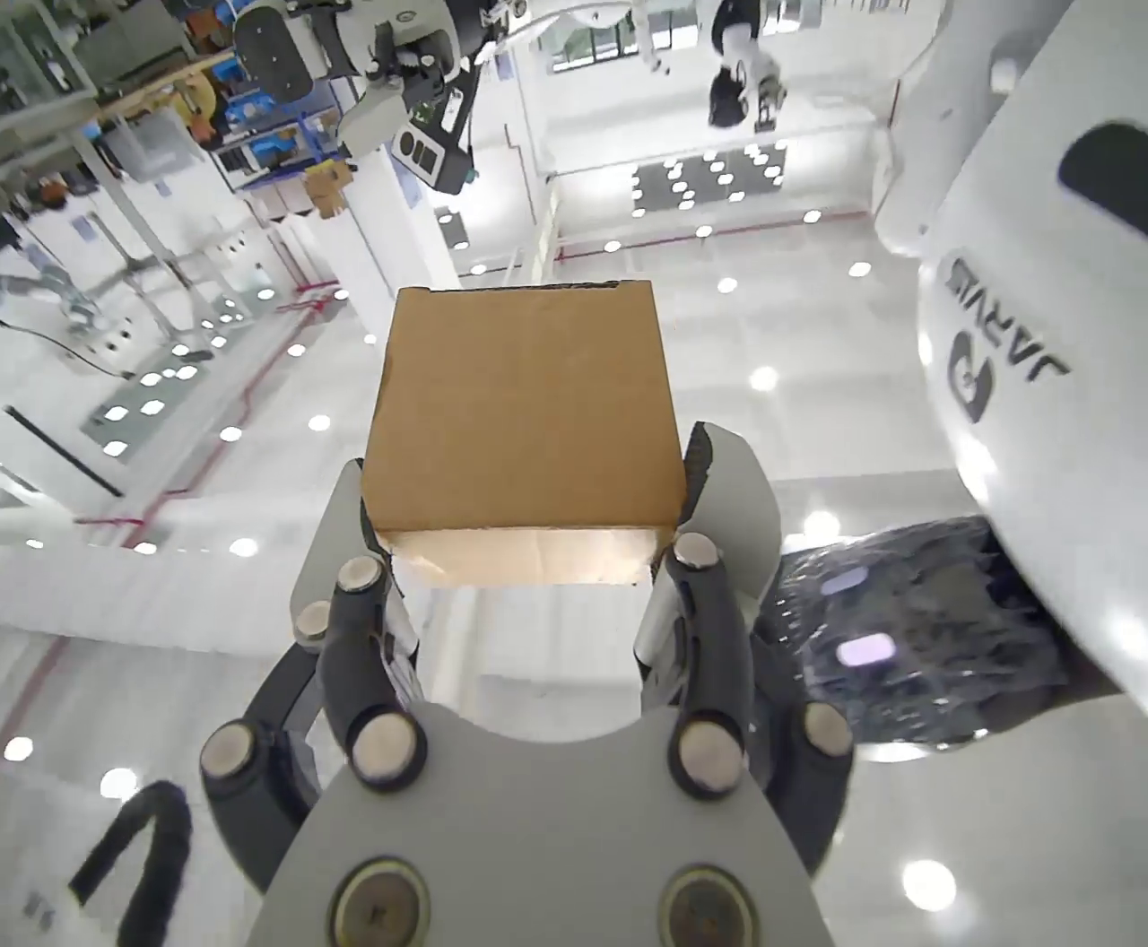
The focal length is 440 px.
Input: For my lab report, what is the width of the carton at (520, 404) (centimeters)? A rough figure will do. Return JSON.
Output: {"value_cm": 8}
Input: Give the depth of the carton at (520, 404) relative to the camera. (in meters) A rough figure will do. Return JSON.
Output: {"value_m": 0.11}
